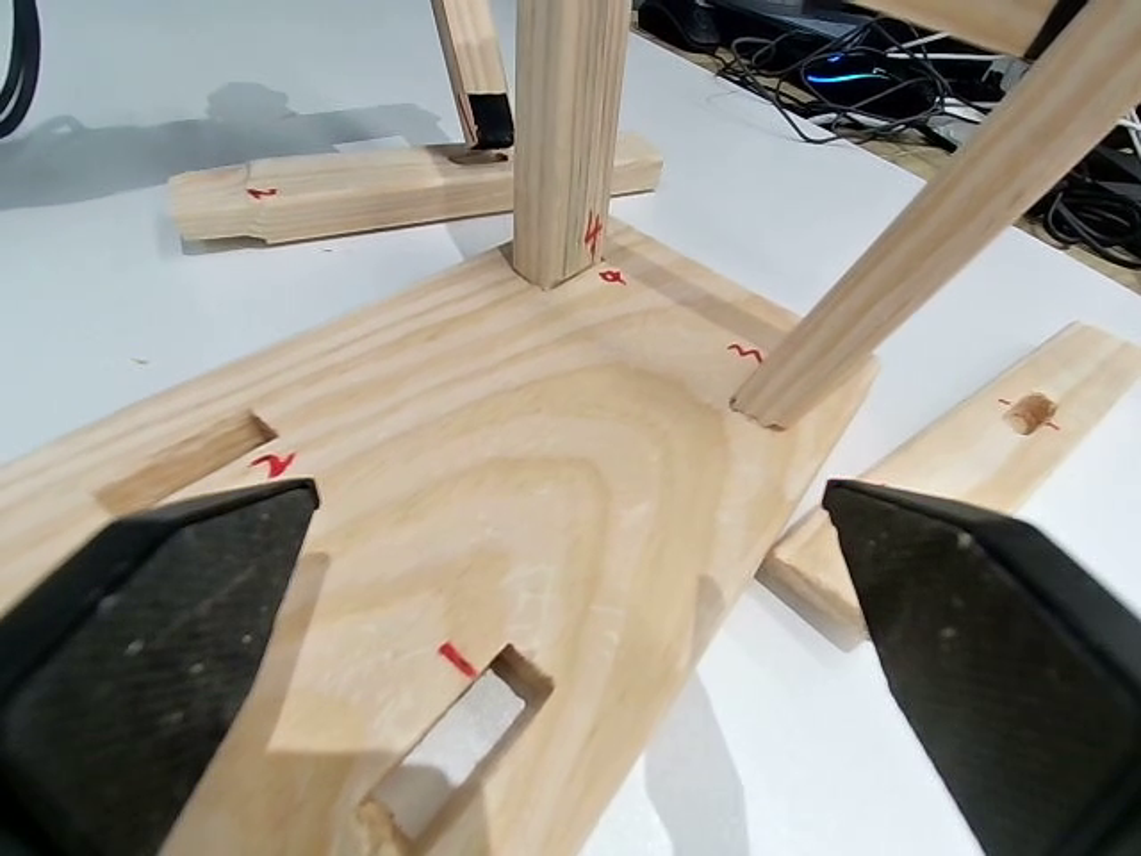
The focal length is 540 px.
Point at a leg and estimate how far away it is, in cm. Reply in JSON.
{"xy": [1083, 84], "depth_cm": 9.4}
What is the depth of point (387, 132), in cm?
31.2
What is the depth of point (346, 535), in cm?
11.7
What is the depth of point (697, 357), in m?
0.177
